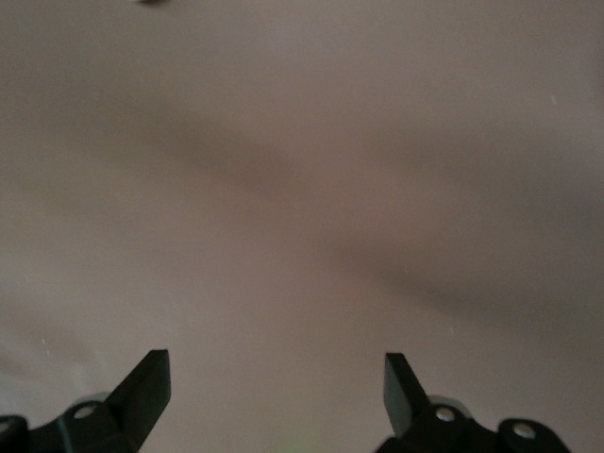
The camera sees the spot at pixel (195, 175) at a depth of 342 mm.
The range from the camera to the spot at pixel (308, 113) is 290 mm.
In camera coordinates, the spot at pixel (345, 267) has a depth of 341 mm.
For the spot at pixel (75, 193) versus the spot at pixel (377, 260), closer to the camera is the spot at pixel (377, 260).
From the camera's viewpoint, the closer of the spot at pixel (357, 359) and the spot at pixel (179, 36) is the spot at pixel (179, 36).
The straight-line distance between the spot at pixel (357, 359) and the spot at pixel (195, 175) is 249 mm.
The spot at pixel (345, 267) lies at a distance from the spot at pixel (179, 36) of about 241 mm.
